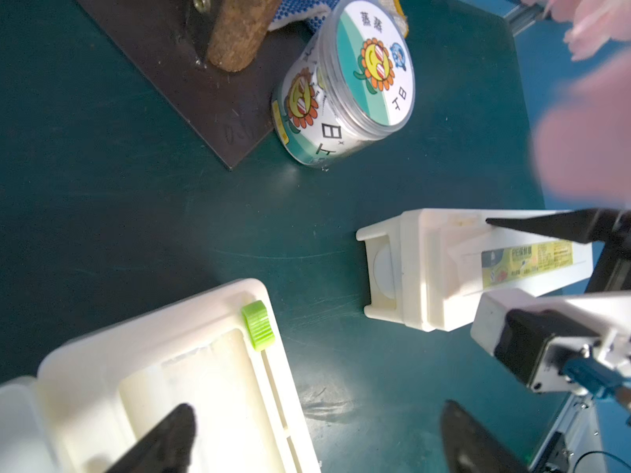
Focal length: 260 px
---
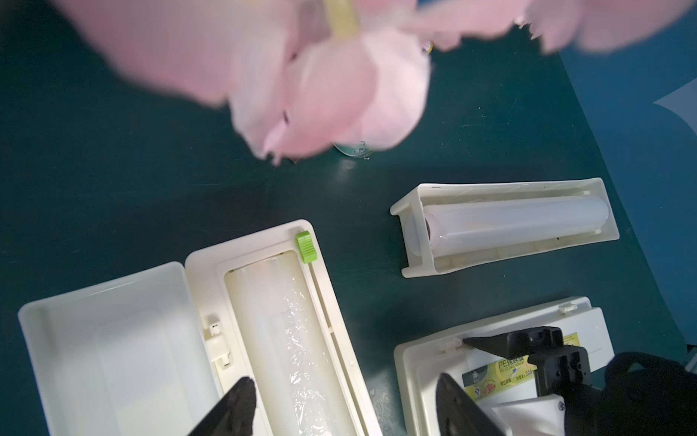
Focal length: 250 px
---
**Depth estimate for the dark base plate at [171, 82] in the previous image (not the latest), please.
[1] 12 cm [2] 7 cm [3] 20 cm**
[3]

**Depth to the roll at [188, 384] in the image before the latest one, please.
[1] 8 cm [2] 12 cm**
[2]

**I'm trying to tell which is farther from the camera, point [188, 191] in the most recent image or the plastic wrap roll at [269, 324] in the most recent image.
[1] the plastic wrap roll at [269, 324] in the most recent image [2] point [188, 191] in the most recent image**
[2]

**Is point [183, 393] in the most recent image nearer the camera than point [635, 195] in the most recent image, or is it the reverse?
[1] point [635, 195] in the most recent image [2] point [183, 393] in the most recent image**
[2]

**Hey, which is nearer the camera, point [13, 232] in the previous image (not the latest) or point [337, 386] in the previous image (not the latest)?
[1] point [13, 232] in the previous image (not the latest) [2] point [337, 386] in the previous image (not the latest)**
[1]

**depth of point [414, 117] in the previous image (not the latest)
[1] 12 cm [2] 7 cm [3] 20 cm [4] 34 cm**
[4]

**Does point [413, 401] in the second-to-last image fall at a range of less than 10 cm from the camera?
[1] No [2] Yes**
[1]

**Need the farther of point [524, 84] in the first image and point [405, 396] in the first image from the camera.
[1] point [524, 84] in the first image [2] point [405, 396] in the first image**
[1]

